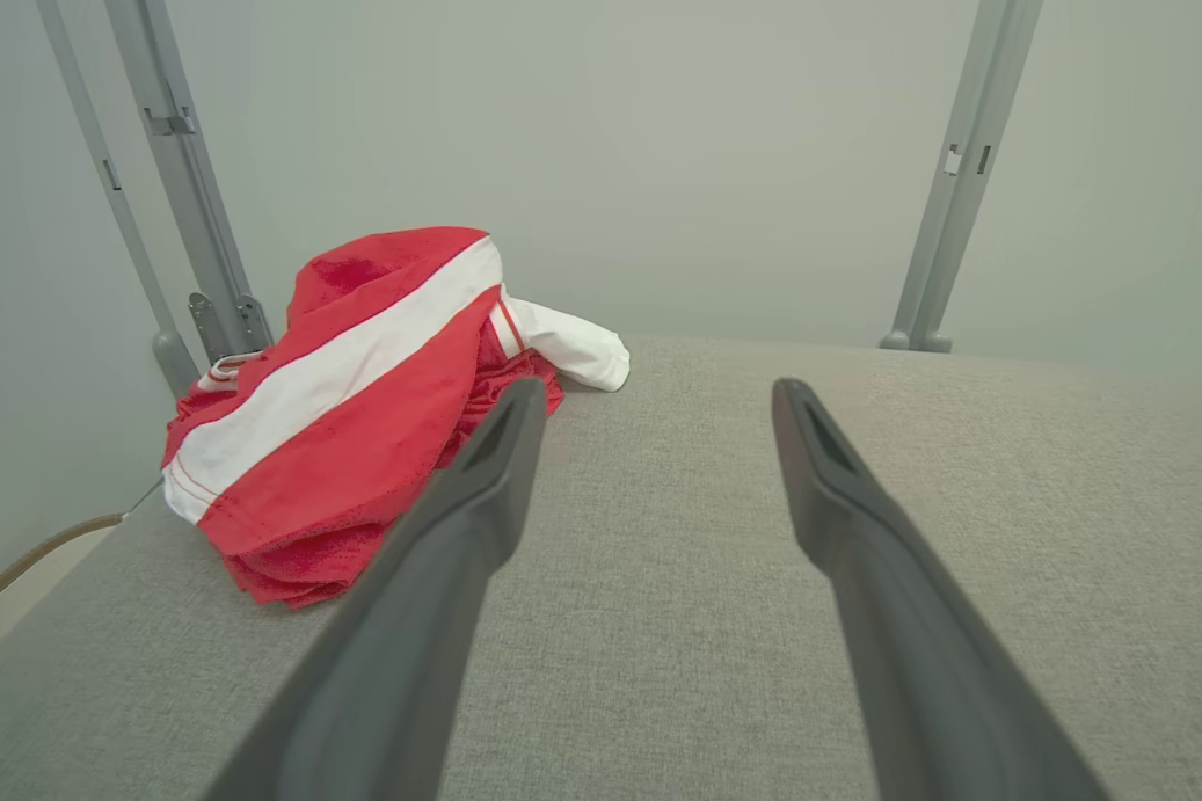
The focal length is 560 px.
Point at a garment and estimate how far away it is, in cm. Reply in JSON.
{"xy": [315, 428], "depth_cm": 28.6}
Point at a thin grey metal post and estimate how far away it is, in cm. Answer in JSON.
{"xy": [172, 356], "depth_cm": 67.9}
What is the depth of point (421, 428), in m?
0.290
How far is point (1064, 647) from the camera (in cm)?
23.7
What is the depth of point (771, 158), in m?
0.672
